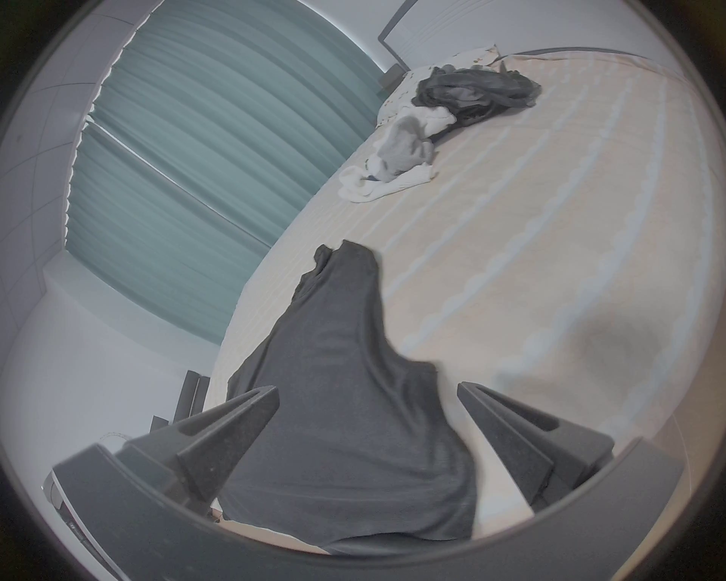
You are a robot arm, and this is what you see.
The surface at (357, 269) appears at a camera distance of 31 centimeters.
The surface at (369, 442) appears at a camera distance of 16 centimeters.
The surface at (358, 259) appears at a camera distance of 32 centimeters.
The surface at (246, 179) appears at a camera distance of 128 centimeters.
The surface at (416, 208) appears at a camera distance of 29 centimeters.
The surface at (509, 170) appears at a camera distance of 19 centimeters.
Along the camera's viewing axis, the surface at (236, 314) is 112 centimeters out.
